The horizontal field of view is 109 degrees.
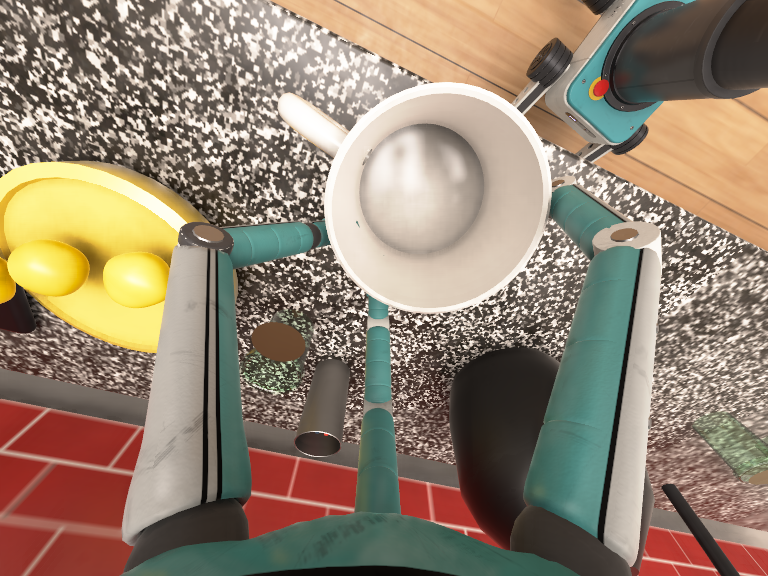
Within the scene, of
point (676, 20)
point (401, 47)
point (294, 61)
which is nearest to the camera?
point (294, 61)

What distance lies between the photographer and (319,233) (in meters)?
0.130

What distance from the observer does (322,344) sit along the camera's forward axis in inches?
16.54

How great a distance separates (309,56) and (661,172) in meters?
1.530

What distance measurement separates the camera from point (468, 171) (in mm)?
171

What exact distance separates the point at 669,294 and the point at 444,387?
0.339m

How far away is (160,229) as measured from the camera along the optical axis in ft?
0.908

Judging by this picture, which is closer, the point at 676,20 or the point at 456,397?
the point at 456,397

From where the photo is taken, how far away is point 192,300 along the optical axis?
0.065 m

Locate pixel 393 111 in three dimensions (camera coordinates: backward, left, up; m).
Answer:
(-0.104, -0.004, 0.067)

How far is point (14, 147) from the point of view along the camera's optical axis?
27.8 cm

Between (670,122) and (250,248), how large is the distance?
1597mm

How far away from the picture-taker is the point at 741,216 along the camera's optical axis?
4.040ft

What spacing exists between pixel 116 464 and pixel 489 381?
62.6cm

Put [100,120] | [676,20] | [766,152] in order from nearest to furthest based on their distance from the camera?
[100,120]
[676,20]
[766,152]

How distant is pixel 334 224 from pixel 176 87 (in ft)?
0.874

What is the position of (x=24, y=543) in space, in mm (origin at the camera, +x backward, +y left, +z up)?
(-370, 483, -343)

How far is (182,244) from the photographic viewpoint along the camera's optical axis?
80mm

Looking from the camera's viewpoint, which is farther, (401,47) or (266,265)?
(401,47)

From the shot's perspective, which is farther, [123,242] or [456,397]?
[456,397]

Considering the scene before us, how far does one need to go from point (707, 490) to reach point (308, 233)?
111.7 cm

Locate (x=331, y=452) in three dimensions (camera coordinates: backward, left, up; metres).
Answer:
(-0.364, 0.069, -0.218)

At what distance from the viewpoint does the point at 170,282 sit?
0.070m
